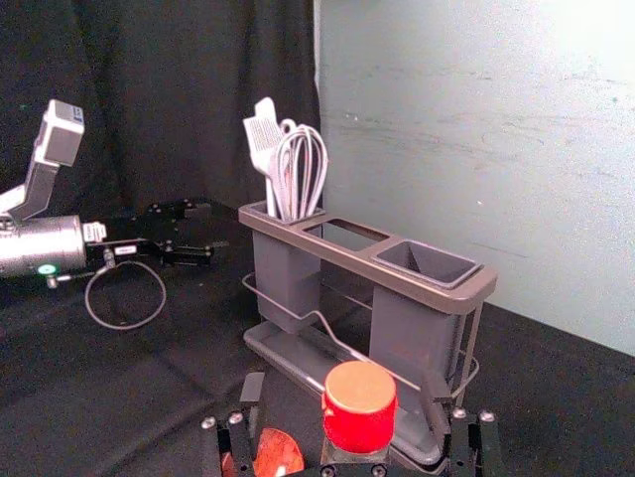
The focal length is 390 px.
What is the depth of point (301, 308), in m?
0.396
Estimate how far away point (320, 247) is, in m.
0.308
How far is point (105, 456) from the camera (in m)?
0.317
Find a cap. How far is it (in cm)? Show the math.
Position in the image: (359, 406)
Edges: (360, 361), (360, 454)
Apparent span = 454 - 361 = 93 px
True span ≈ 3.5 cm
Distance from the camera = focal length × true span / apparent span = 390 × 3.5 / 93 = 14.7 cm
